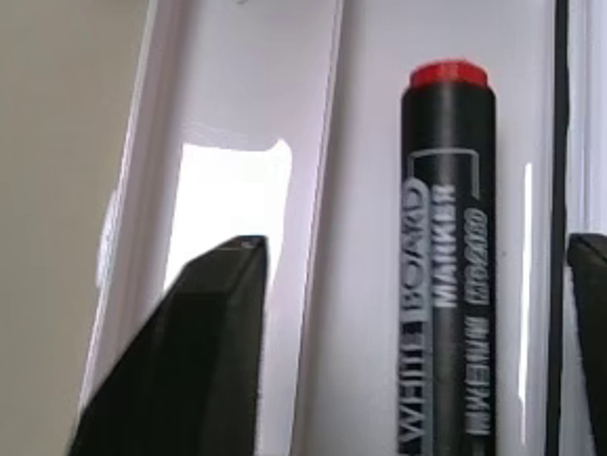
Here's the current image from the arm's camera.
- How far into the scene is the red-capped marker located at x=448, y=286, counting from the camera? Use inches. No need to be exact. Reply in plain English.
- 6 inches, roughly.
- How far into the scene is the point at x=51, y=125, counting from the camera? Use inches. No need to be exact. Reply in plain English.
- 7 inches, roughly.
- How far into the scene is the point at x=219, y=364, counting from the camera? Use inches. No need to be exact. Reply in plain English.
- 4 inches, roughly.
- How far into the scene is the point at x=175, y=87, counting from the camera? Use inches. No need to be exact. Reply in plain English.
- 7 inches, roughly.
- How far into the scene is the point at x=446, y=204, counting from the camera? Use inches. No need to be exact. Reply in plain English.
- 6 inches, roughly.
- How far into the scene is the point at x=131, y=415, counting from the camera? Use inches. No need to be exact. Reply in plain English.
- 3 inches, roughly.
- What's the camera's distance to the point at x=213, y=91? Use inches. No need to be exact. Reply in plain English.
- The point at x=213, y=91 sits about 7 inches away.
